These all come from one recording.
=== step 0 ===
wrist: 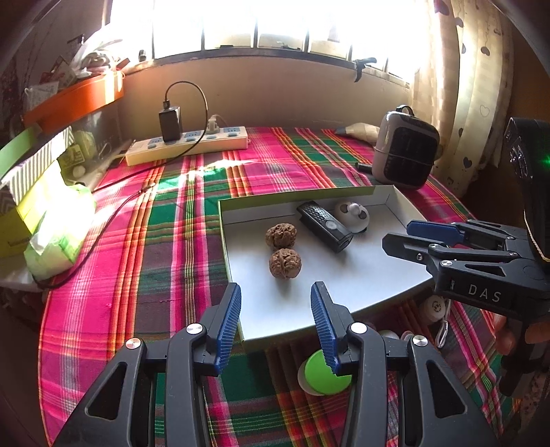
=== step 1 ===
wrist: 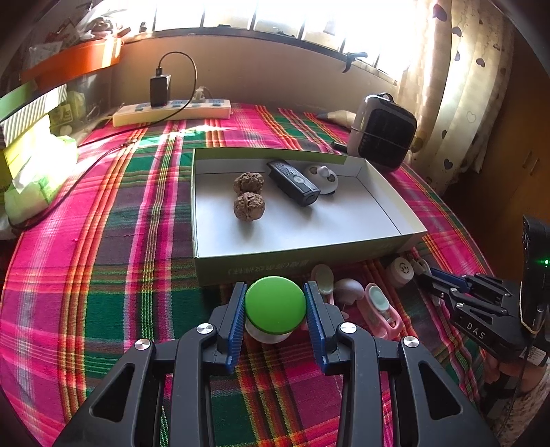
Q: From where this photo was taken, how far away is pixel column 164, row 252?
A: 16 centimetres
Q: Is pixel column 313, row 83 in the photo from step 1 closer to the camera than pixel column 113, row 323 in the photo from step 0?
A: nope
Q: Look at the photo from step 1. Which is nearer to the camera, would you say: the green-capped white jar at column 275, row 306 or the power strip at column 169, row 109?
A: the green-capped white jar
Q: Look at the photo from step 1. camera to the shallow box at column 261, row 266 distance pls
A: 14 centimetres
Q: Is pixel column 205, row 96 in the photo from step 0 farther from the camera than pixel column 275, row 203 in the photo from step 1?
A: yep
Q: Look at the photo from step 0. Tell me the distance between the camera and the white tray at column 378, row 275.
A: 20 centimetres
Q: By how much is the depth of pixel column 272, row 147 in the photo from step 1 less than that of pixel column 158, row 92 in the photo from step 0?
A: 9 centimetres
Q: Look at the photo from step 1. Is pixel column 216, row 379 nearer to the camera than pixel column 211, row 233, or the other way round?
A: pixel column 216, row 379
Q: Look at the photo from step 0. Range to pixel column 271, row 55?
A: 41 centimetres
